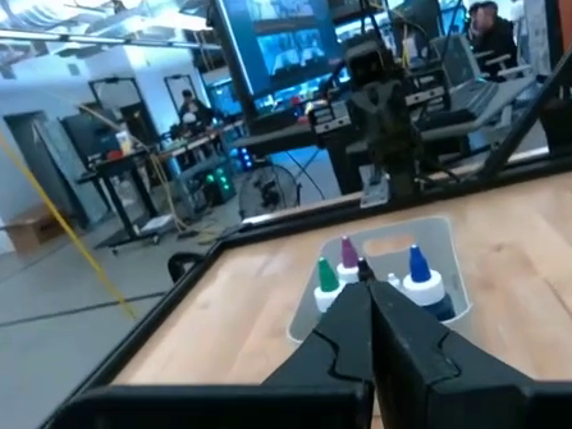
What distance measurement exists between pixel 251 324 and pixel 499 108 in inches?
33.43

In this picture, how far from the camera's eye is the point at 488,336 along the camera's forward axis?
0.351 meters

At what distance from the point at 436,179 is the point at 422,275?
1.588ft

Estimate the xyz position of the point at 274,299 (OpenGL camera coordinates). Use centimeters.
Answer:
(-1.4, -11.4, -56.2)

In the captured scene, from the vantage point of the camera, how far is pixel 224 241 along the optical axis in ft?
2.732

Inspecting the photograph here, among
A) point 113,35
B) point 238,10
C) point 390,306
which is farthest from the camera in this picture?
point 113,35

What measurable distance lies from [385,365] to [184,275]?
68.6 cm

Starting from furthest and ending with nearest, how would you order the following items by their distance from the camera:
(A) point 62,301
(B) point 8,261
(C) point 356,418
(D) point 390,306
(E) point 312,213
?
(B) point 8,261, (A) point 62,301, (E) point 312,213, (D) point 390,306, (C) point 356,418

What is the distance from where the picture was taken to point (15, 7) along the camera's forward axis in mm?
4507

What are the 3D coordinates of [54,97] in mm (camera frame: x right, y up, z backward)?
(-2837, 1433, -5373)

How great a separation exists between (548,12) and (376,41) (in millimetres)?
4625

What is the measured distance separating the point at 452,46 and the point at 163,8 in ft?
11.856

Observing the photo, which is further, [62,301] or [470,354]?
[62,301]

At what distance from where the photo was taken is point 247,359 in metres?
0.451

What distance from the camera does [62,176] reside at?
5.320 m

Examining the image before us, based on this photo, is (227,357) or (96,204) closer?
(227,357)

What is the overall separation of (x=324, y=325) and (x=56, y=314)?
3888 mm

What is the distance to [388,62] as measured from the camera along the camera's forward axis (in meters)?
0.541

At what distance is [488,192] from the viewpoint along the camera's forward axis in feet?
2.187

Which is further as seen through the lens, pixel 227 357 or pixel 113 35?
pixel 113 35

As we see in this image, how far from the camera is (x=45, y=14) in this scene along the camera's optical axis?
4.629 meters

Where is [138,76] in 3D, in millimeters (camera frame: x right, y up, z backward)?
(-1842, 1743, -5424)

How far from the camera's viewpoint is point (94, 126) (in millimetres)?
4594
